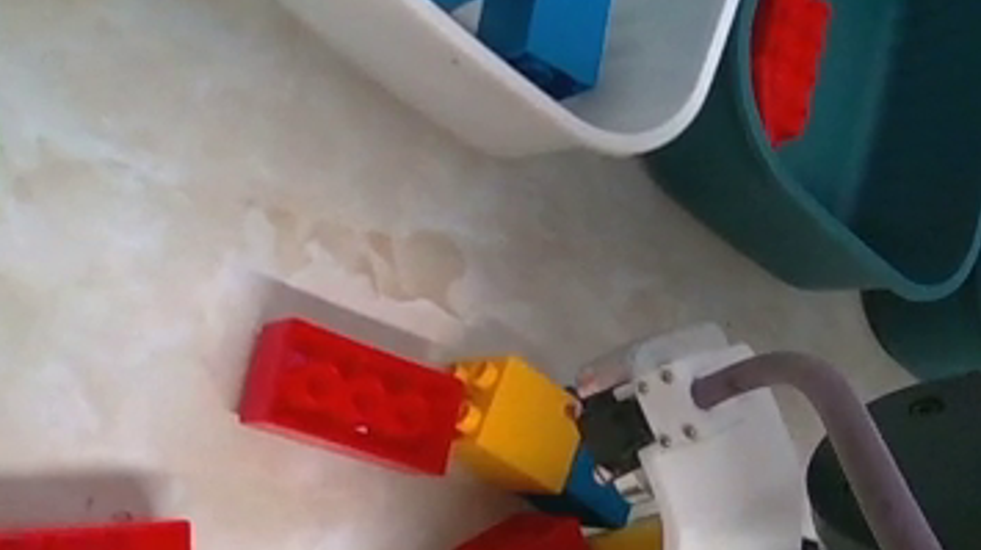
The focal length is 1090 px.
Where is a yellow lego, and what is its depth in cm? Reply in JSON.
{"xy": [518, 424], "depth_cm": 34.8}
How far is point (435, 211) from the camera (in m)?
0.371
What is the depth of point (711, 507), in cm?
27.7
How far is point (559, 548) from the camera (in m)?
0.356
